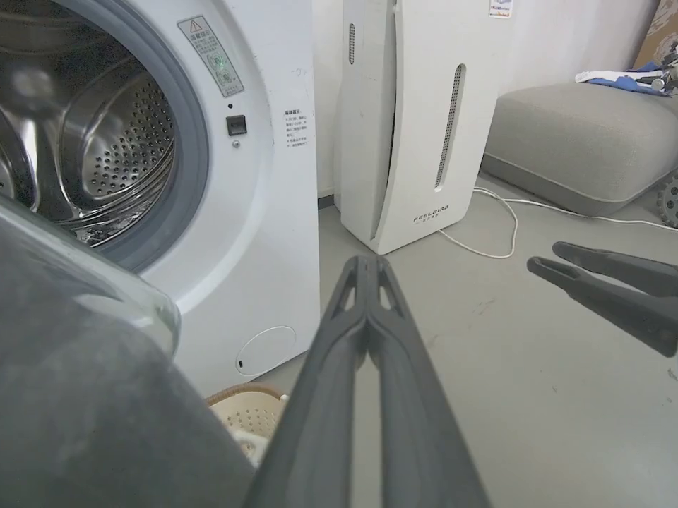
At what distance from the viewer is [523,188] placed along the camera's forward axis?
1.19 m

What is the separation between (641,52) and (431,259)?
1.78 m

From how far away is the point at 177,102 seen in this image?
0.37 meters

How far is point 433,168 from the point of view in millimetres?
868

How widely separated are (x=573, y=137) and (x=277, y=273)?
1.01 metres

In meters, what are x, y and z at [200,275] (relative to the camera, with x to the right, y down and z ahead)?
(-0.189, 0.029, 0.494)

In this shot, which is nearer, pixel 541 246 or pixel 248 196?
pixel 248 196

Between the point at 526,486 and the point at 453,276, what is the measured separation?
20.36 inches

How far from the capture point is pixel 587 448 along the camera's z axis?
22.25 inches

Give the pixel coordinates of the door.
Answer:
(31, 395)

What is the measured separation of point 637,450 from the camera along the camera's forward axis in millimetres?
555

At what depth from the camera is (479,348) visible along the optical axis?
2.455 ft

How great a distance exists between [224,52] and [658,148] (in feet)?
4.10

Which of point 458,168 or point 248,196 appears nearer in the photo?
point 248,196

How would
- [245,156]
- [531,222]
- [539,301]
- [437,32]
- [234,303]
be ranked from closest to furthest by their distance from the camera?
[245,156] < [234,303] < [437,32] < [539,301] < [531,222]

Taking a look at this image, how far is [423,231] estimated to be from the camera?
3.261 ft

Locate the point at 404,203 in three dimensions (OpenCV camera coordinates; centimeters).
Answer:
(16.9, -13.1, 88.8)

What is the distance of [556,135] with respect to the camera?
3.362ft
